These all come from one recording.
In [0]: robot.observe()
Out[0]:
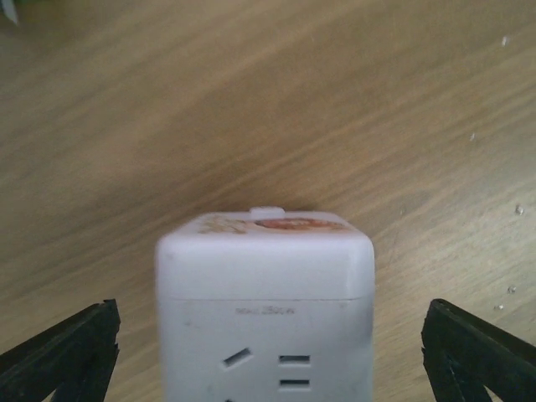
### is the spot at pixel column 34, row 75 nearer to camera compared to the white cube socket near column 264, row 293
no

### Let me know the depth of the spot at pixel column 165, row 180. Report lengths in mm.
about 134 mm

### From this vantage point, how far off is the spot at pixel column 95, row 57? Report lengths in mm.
about 131 mm

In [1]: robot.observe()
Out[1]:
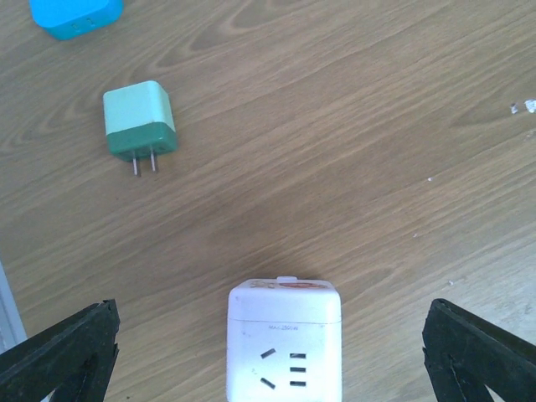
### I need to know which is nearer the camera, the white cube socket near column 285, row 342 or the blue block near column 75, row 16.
the white cube socket

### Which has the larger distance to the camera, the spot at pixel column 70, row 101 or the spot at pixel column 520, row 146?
the spot at pixel column 70, row 101

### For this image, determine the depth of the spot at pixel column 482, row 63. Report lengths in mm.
about 221 mm

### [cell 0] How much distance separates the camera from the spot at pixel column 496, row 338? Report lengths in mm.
about 72 mm

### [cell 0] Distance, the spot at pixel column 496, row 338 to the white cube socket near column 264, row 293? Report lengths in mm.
about 52 mm

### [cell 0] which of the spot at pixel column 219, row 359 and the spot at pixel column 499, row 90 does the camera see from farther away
the spot at pixel column 499, row 90

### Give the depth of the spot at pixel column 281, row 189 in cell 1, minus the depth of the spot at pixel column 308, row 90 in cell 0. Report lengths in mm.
94 mm

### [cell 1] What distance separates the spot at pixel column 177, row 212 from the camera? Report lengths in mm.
about 230 mm

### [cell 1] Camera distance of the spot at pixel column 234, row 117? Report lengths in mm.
about 235 mm

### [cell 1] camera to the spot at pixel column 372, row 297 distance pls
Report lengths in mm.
about 209 mm

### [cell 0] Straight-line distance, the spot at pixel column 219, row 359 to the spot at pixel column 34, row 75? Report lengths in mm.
about 133 mm

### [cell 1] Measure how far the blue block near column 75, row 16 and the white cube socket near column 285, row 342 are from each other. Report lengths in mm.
about 269 mm

